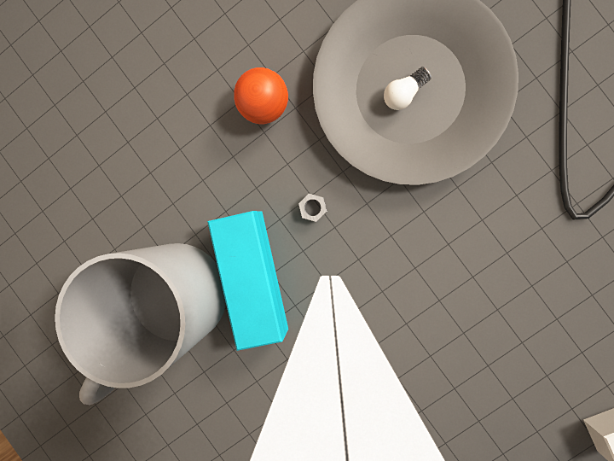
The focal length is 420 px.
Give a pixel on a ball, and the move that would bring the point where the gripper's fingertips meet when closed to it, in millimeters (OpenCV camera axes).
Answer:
[260,96], offset (-39, -109, 157)

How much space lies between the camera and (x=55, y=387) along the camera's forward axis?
354mm

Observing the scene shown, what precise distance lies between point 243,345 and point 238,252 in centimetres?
6.7

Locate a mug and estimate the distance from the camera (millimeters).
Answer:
(136, 314), 341 millimeters

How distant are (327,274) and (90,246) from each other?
7.74 inches

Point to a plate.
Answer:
(437,109)

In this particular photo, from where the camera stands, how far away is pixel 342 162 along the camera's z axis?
32.7cm

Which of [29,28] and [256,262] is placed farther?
[29,28]

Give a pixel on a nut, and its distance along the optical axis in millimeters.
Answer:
[304, 204], 320 millimeters

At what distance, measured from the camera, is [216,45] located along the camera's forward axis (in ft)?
1.089

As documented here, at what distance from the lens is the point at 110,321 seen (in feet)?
1.005

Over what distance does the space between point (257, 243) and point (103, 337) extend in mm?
124

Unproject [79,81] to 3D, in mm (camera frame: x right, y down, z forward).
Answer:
(-185, -121, 342)

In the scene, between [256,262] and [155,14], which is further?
[155,14]

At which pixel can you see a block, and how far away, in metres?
(248, 279), 0.299 metres

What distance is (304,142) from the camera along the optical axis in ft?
1.078

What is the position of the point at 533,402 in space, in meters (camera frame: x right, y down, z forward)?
(0.173, 0.131, 0.321)

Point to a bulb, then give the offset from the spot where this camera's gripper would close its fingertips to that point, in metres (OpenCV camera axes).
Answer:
(405, 89), offset (0.062, -0.116, 0.163)

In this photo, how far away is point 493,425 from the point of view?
12.76 inches

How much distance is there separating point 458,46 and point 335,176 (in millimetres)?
131

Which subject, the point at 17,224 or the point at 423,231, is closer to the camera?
the point at 423,231

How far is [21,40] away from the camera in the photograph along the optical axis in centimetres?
34.5

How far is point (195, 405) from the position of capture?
13.53 inches
